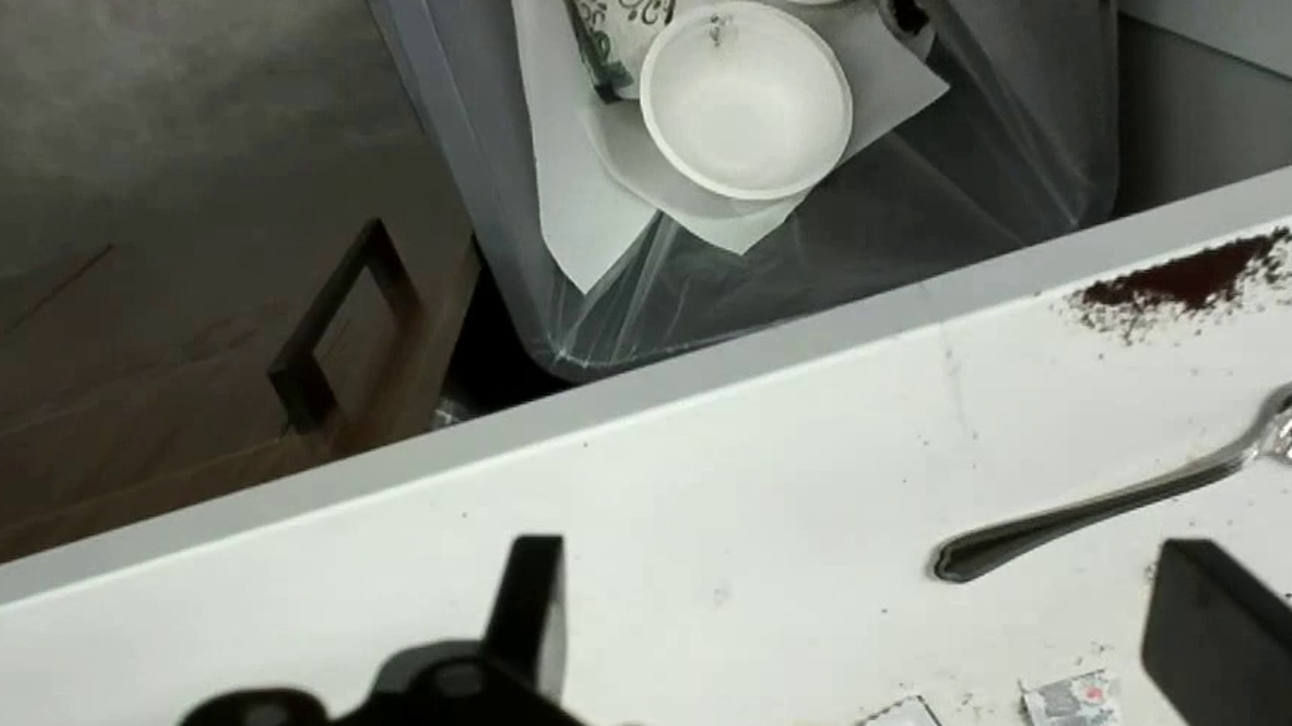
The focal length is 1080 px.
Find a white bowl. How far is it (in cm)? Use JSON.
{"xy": [746, 102], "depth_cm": 80.5}
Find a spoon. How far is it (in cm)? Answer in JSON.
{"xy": [1232, 459], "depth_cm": 39.3}
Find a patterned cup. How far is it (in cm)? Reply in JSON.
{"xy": [623, 11], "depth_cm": 78.2}
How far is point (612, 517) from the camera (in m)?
0.409
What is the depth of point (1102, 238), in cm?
38.4
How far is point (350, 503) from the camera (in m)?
0.402
